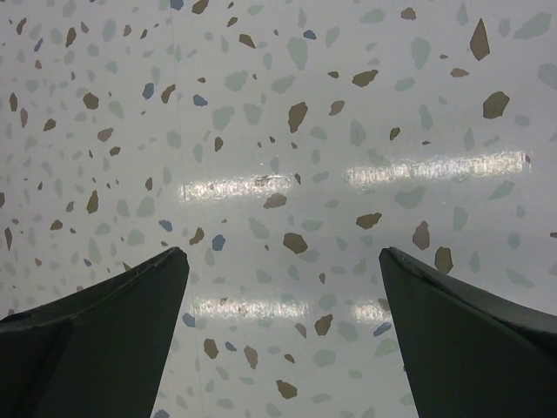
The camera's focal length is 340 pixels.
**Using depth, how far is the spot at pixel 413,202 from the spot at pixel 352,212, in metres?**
approx. 0.045m

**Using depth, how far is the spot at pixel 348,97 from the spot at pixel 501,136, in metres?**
approx. 0.109m

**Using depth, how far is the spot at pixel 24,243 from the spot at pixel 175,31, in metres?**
approx. 0.289m

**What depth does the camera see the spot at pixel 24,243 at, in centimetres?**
approx. 38.3cm

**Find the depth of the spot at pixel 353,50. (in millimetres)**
approx. 258mm

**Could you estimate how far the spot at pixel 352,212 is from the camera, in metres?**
approx. 0.265m

